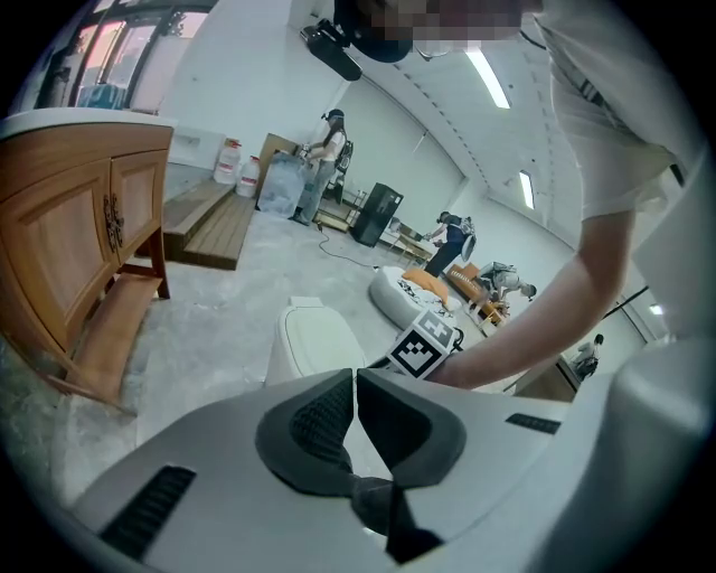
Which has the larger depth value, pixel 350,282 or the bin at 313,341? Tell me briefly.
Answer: Between pixel 350,282 and the bin at 313,341, the object deeper in the scene is pixel 350,282.
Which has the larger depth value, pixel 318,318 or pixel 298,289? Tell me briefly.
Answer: Between pixel 318,318 and pixel 298,289, the object deeper in the scene is pixel 298,289.
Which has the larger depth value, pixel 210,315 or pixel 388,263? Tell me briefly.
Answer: Between pixel 210,315 and pixel 388,263, the object deeper in the scene is pixel 388,263.
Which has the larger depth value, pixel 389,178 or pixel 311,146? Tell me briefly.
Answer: Between pixel 389,178 and pixel 311,146, the object deeper in the scene is pixel 389,178.
